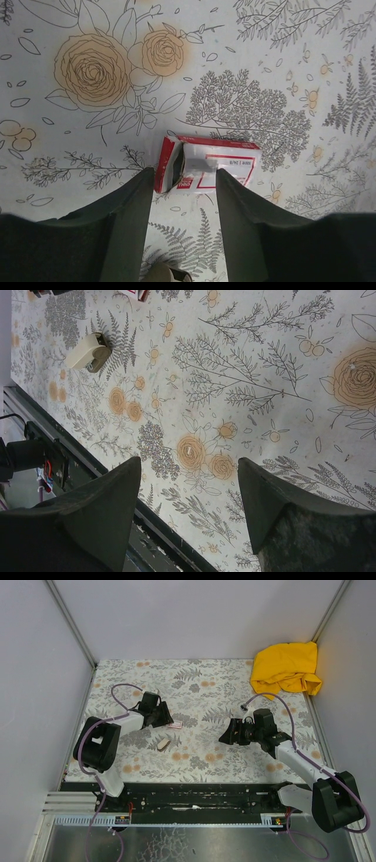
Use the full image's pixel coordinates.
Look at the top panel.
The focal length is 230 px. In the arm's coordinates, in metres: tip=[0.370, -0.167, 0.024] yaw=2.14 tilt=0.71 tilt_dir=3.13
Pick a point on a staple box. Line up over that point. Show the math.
Staple box: pixel (208, 165)
Going straight down, the gripper lands at: (183, 172)
Error right in the picture ~ 0.017 m
Error up in the picture ~ 0.002 m
Picture right, in the arm's axes = (cos(yaw), sin(yaw)) = (cos(2.14), sin(2.14)) = (-0.539, 0.842)
Picture up, in the arm's axes = (-sin(yaw), cos(yaw)) = (-0.842, -0.539)
Move = error right * picture right + error up * picture up = 0.017 * (-0.539, 0.842) + 0.002 * (-0.842, -0.539) = (-0.011, 0.013) m
Goal = tip + move = (0.370, -0.167) + (-0.011, 0.013) = (0.359, -0.154) m
Distance to move = sqrt((-0.011)**2 + 0.013**2) = 0.017 m
Lined up already (within 0.02 m)? 0.017 < 0.02, so yes
